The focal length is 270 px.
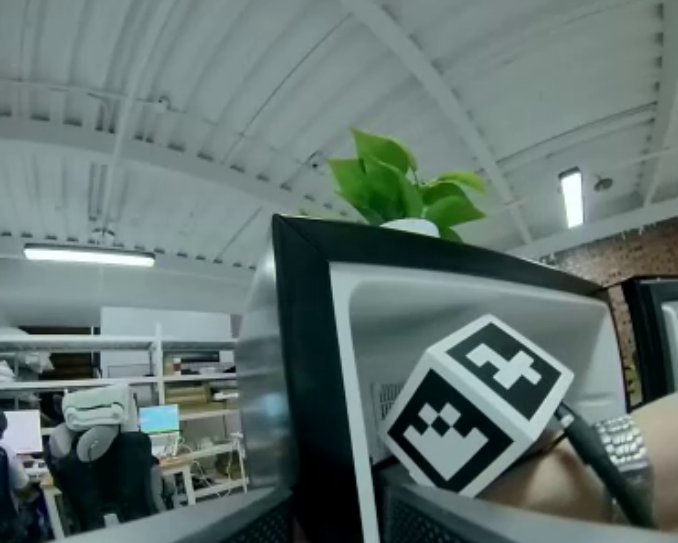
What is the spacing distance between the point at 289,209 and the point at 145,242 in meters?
1.731

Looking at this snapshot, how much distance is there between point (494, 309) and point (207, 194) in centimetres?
270.6

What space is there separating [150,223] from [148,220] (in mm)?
71

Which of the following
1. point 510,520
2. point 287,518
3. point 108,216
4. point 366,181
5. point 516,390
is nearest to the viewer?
point 510,520

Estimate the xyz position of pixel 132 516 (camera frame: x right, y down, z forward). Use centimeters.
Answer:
(-99.5, 106.9, 76.3)

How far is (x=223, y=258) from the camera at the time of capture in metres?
3.513

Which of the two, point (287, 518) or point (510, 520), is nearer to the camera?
point (510, 520)

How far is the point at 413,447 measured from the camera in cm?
12.4

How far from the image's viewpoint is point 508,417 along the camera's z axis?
99mm

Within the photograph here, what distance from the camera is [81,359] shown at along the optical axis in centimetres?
277.3

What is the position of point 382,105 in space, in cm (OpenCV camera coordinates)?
(29.8, -117.1, 188.5)

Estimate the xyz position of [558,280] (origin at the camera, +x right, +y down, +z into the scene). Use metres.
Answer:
(0.186, -0.002, 0.204)

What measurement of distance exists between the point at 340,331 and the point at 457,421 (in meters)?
0.075

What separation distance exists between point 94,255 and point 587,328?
3.058 metres

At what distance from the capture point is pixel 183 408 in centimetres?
250.9

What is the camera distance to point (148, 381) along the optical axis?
93.86 inches

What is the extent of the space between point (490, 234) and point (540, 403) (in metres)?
3.897

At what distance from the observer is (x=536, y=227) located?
343.3 centimetres

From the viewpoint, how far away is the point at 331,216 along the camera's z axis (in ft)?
9.682

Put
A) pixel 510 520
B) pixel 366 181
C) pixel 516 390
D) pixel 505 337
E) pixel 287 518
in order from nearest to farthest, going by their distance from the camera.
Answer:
1. pixel 510 520
2. pixel 287 518
3. pixel 516 390
4. pixel 505 337
5. pixel 366 181

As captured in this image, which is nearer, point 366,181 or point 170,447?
point 366,181

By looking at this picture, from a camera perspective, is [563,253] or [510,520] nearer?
[510,520]

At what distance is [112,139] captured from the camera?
157.8cm
